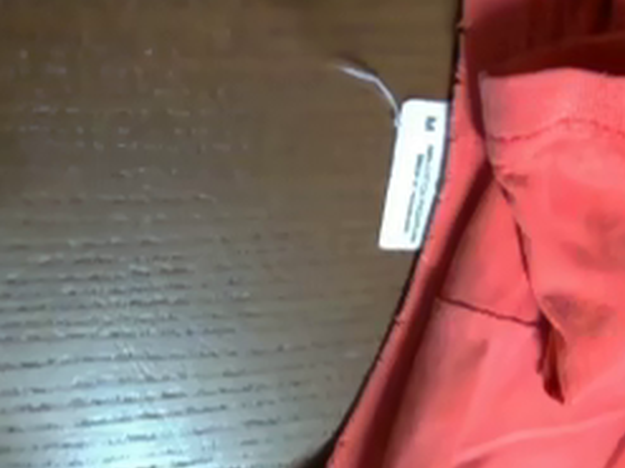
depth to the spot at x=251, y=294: 176 mm
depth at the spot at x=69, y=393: 168 mm
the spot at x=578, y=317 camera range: 195 mm
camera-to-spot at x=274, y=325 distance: 180 mm
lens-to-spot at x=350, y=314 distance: 185 mm
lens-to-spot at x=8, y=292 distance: 158 mm
